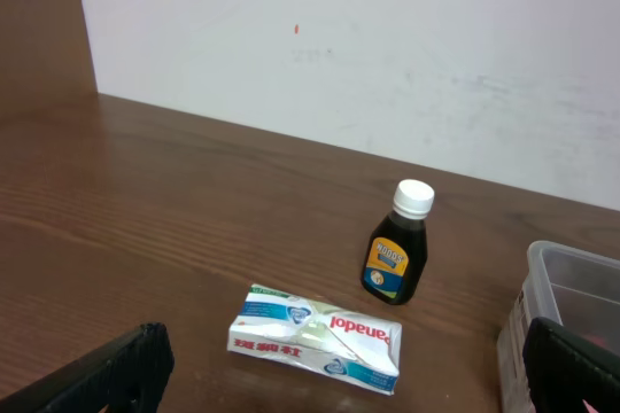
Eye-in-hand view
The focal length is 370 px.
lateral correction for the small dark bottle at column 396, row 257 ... Right.
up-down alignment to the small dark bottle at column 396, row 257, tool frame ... Down 10 cm.
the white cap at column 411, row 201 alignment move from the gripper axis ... Right 6 cm, down 5 cm.
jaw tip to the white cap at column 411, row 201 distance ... 21 cm.
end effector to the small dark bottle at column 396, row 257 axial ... 19 cm.
